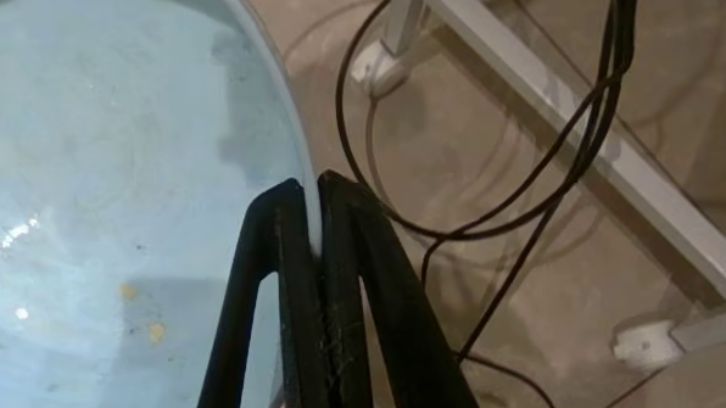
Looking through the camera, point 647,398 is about 0.691 meters away.
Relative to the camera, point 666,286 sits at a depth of 0.723 meters.
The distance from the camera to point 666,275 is 0.726 meters.
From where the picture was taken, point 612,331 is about 0.705 meters away.
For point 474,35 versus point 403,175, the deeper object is point 403,175.
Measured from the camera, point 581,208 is 0.741 meters away.
